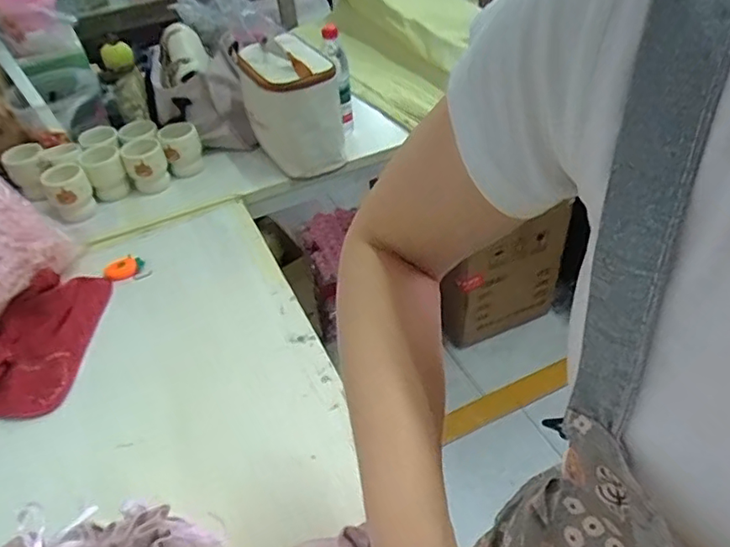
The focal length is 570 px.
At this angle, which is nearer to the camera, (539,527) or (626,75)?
(626,75)

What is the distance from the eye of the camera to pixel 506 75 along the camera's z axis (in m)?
0.254

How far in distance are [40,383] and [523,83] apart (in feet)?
2.553

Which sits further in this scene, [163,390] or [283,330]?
[283,330]

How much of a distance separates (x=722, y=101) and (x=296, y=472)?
0.603 meters

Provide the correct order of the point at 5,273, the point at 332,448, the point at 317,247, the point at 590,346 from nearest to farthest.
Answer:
the point at 590,346
the point at 332,448
the point at 5,273
the point at 317,247

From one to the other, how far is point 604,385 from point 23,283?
33.39 inches

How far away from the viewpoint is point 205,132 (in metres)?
1.140

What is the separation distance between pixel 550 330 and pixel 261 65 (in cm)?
112.8

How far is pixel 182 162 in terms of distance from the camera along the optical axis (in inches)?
44.12

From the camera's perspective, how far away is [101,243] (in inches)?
39.77

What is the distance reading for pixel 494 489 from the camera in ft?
4.629

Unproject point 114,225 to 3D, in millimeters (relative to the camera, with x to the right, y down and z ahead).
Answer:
(-463, -89, 1056)

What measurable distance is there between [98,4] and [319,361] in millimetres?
1657

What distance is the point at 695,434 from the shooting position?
204 mm

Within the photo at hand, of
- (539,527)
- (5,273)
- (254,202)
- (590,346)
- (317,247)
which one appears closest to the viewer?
(590,346)

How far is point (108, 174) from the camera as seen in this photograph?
3.441 ft

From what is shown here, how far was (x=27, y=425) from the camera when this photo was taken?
73.8 centimetres

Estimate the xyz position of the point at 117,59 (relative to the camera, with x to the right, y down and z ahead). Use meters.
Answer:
(-0.462, -0.400, 1.064)

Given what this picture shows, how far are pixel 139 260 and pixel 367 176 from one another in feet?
1.659

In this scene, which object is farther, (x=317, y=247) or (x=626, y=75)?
(x=317, y=247)

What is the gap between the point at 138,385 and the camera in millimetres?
748

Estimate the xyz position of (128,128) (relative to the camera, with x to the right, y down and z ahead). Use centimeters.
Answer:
(-47.0, -28.9, 113.6)
